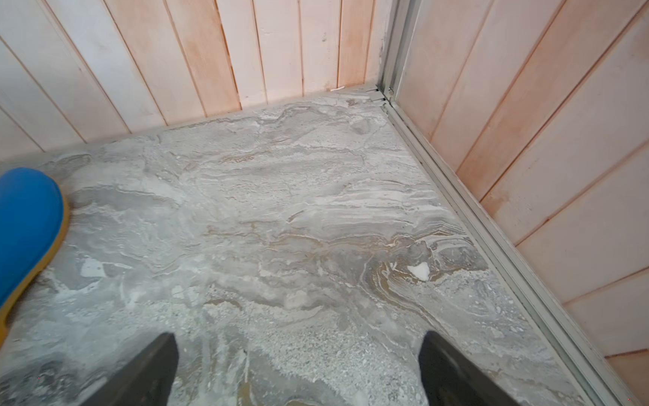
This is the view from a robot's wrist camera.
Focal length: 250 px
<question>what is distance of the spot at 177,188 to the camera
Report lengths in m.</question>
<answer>Measured from the camera, the spot at 177,188 is 0.325 meters away.</answer>
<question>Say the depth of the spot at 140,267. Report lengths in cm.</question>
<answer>The spot at 140,267 has a depth from the camera of 26.3 centimeters.</answer>
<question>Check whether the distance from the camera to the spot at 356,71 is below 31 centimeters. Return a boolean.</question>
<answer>false</answer>
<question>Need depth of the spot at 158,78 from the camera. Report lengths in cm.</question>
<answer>The z-distance from the camera to the spot at 158,78 is 36.5 centimeters.</answer>
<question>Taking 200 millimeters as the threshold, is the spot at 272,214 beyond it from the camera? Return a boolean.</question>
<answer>true</answer>
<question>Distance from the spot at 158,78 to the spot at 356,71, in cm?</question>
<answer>The 3D distance between the spot at 356,71 and the spot at 158,78 comes to 32.7 centimeters.</answer>
